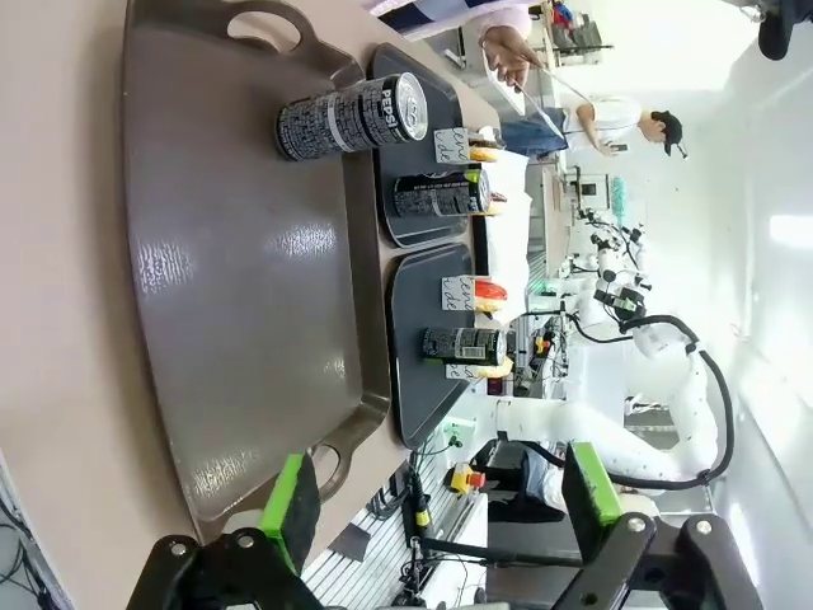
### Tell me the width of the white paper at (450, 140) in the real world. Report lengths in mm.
51 mm

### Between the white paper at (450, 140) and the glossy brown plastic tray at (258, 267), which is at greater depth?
the white paper

